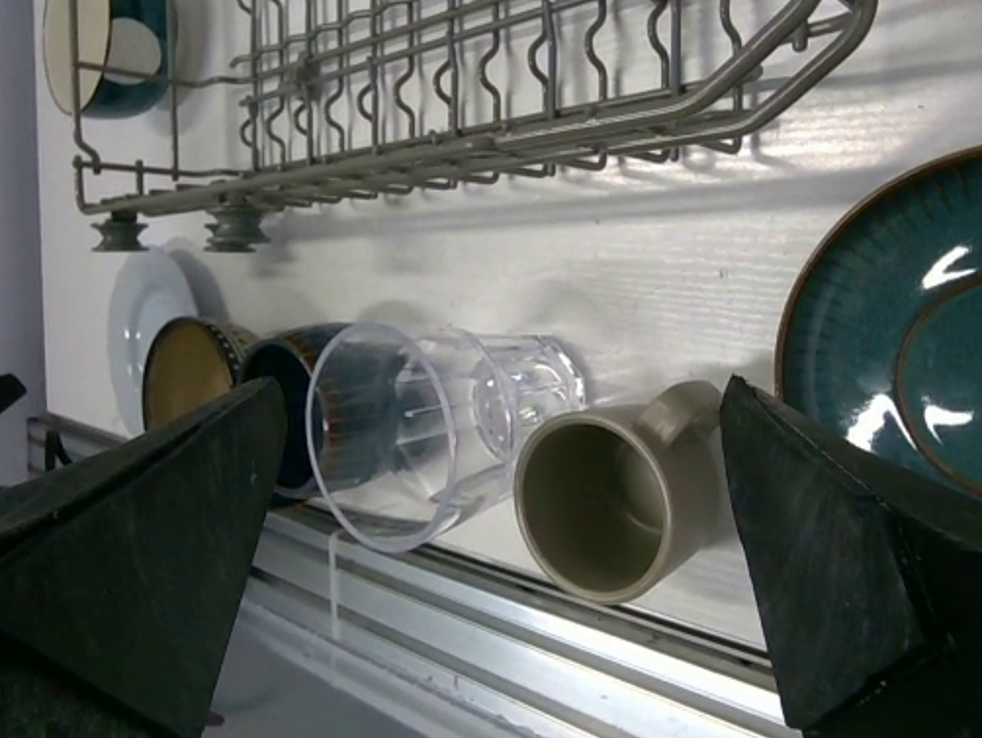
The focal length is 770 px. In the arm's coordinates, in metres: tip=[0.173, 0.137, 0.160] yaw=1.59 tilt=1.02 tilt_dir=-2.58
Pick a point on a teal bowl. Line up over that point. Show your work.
Teal bowl: at (961, 322)
Spot straight below the gripper: (791, 339)
Offset right in the image ≈ 0.048 m
Offset up in the image ≈ 0.007 m
Image right, in the arm's axes = (cos(yaw), sin(yaw)) = (cos(1.59), sin(1.59)) = (-0.019, 1.000)
Image up, in the arm's axes = (-sin(yaw), cos(yaw)) = (-1.000, -0.019)
Move = offset right × image right + offset up × image up = 0.048 × (-0.019, 1.000) + 0.007 × (-1.000, -0.019) = (-0.008, 0.048) m
Goal = tip + move = (0.173, 0.137) + (-0.008, 0.048) = (0.165, 0.185) m
Distance to move = √((-0.008)² + 0.048²) = 0.049 m
Lined up to begin with (within 0.02 m)? 0.049 ≥ 0.02, so no
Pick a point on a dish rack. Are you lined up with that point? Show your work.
Dish rack: at (468, 12)
Spot straight below the gripper: (791, 339)
Offset right in the image ≈ -0.158 m
Offset up in the image ≈ 0.141 m
Image right, in the arm's axes = (cos(yaw), sin(yaw)) = (cos(1.59), sin(1.59)) = (-0.019, 1.000)
Image up, in the arm's axes = (-sin(yaw), cos(yaw)) = (-1.000, -0.019)
Move = offset right × image right + offset up × image up = -0.158 × (-0.019, 1.000) + 0.141 × (-1.000, -0.019) = (-0.138, -0.161) m
Goal = tip + move = (0.173, 0.137) + (-0.138, -0.161) = (0.035, -0.024) m
Distance to move = √((-0.138)² + (-0.161)²) = 0.212 m
Lined up (within 0.02 m)? 0.212 ≥ 0.02, so no
